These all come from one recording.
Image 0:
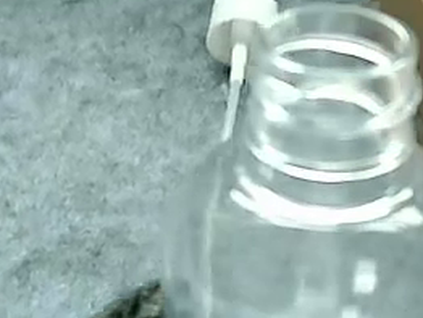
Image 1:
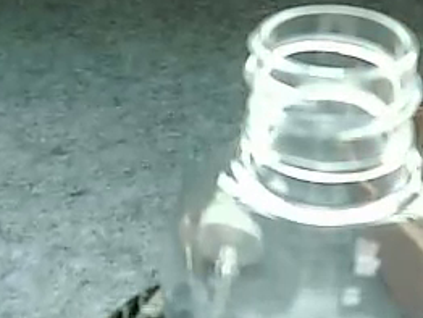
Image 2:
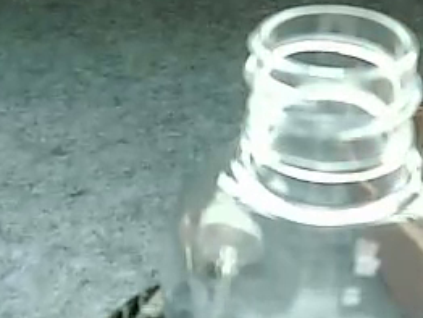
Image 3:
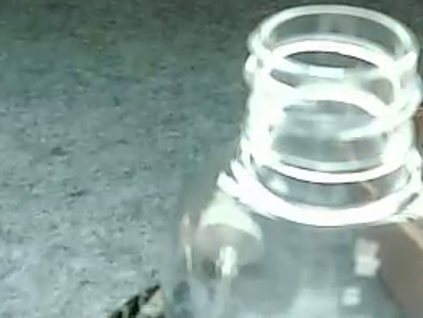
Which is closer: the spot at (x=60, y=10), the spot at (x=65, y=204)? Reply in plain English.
the spot at (x=65, y=204)
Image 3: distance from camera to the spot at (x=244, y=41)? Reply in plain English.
Around 37.7 centimeters.
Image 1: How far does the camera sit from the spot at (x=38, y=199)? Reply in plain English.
It's 29.2 centimeters away.
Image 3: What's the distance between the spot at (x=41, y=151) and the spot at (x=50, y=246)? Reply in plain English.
About 5.5 centimeters apart.
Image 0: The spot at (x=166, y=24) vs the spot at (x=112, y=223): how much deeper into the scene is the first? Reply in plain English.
4.0 centimeters.
